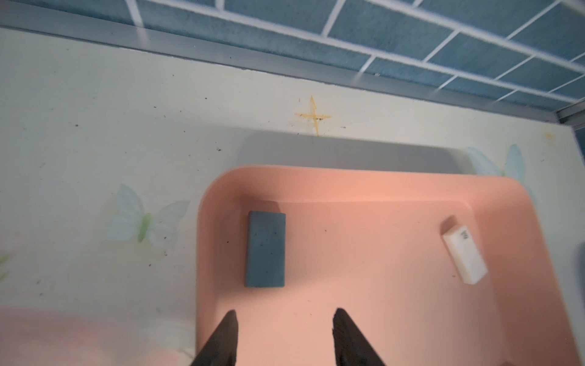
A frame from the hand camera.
In standard image pixel coordinates, would the check x(the blue eraser at x=265, y=266) < x(the white eraser at x=468, y=260) pass?
Answer:
Yes.
Scanning the image right to left, which of the white eraser at x=468, y=260 or the blue eraser at x=265, y=266 would the arm reach last?
Answer:
The blue eraser.
